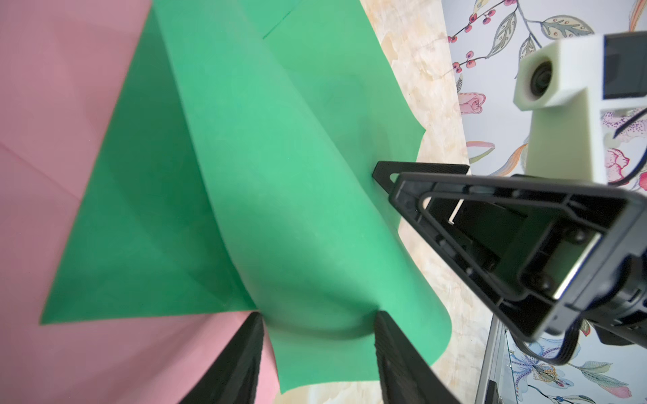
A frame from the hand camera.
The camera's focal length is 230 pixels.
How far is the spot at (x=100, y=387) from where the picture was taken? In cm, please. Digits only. 7.4
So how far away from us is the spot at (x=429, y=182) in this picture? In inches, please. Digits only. 4.1
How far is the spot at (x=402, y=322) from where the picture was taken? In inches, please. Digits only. 4.2
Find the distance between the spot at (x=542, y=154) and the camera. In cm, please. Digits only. 13.6
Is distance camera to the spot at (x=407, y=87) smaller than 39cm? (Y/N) Y
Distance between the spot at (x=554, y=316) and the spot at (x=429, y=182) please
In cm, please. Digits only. 6.4
